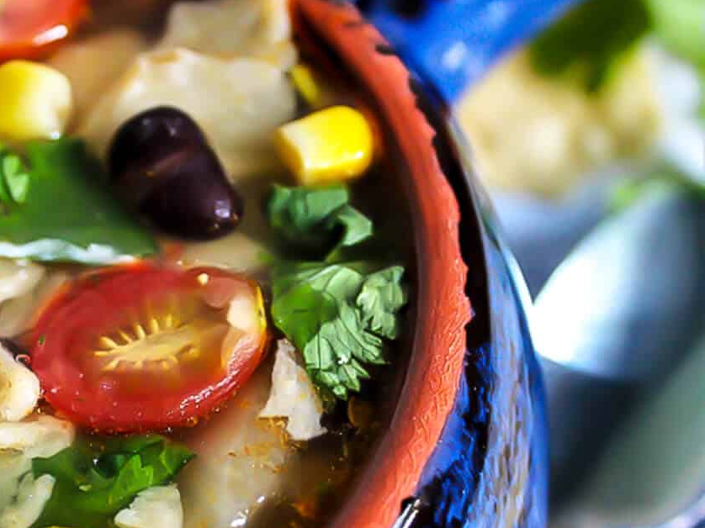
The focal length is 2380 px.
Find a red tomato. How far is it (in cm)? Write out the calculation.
Position in the image: (147, 345)
Edge pixels: (32, 366), (265, 322)
Apparent size = √((265 - 32)² + (366 - 322)²) = 237 px
Actual size ≈ 2.4 cm
Depth = focal length · actual size / apparent size = 2380 · 2.4 / 237 = 24.1 cm
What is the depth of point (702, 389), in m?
0.332
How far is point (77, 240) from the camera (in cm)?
25.4
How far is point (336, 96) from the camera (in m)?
0.265
